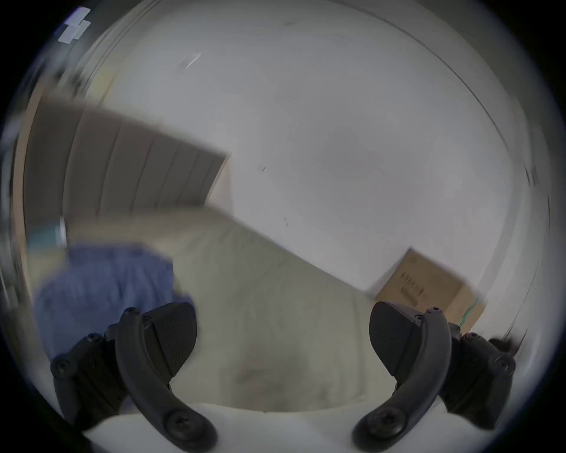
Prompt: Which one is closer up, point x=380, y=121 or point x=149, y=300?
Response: Point x=149, y=300.

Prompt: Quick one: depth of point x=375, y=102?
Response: 855mm.

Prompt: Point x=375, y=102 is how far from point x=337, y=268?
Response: 1244mm.

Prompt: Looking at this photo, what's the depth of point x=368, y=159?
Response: 968mm.

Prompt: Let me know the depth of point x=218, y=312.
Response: 409mm.

